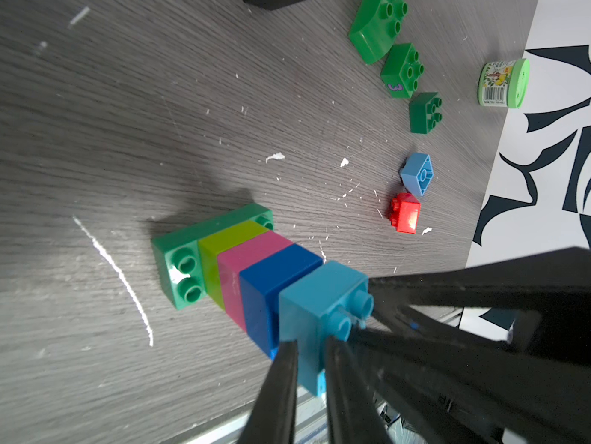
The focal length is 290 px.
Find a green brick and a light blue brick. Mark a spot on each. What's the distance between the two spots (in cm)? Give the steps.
Green brick: at (382, 11), depth ≈ 20.8 cm
Light blue brick: at (416, 174), depth ≈ 30.3 cm
Offset in the image plane ≈ 12.0 cm
Depth offset = 30.3 - 20.8 = 9.5 cm
Distance = sqrt(offset in the image plane^2 + depth offset^2) = sqrt(12.0^2 + 9.5^2) = 15.3 cm
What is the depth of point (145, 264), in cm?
14.6
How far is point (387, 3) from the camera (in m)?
0.205
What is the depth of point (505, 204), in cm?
66.2
